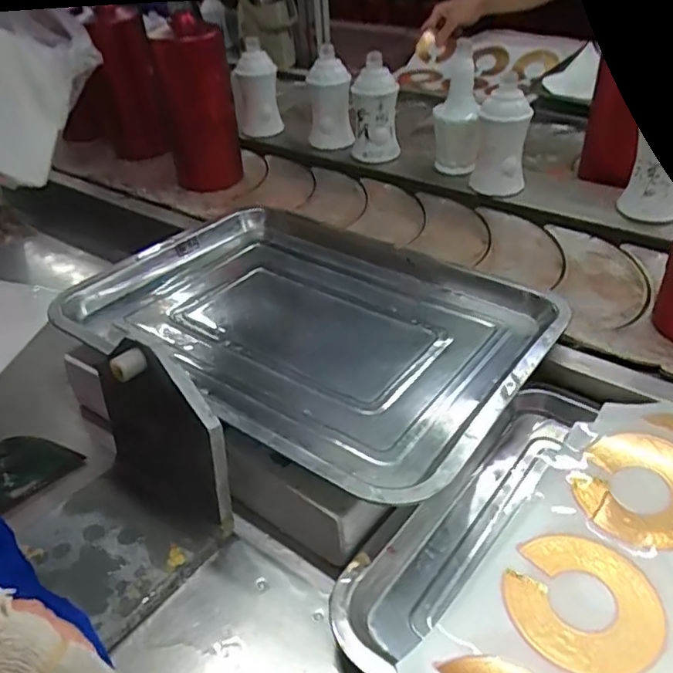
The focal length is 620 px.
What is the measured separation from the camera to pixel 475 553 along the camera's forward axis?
371 millimetres

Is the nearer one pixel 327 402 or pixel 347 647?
pixel 347 647

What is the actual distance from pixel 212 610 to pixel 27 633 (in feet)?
0.503

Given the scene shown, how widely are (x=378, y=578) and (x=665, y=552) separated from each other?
175 millimetres

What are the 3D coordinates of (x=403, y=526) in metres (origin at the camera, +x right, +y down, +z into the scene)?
(0.040, 0.113, 0.368)

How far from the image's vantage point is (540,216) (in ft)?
2.175

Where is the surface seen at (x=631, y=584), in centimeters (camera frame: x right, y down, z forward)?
(16.9, 14.2, 35.3)

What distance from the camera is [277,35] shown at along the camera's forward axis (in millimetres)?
1242

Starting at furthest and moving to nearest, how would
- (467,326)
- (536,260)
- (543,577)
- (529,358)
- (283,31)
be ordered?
(283,31)
(536,260)
(467,326)
(529,358)
(543,577)

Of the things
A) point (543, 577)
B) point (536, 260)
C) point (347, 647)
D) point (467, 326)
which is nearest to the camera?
point (347, 647)

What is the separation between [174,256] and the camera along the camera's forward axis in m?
0.561

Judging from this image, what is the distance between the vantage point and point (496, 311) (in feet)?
1.652

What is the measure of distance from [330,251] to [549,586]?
0.352 metres

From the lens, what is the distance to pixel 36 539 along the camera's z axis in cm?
37.7

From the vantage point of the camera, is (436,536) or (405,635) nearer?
(405,635)

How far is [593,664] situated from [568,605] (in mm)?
32

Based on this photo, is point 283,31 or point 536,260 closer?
point 536,260

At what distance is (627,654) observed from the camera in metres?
0.321

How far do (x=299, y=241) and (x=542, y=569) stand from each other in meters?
0.363

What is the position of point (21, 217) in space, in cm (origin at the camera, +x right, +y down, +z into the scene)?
(-40.6, -15.4, 79.8)

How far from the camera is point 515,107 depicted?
2.114ft

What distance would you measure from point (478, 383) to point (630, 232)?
31.8 centimetres

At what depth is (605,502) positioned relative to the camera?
39.6 cm
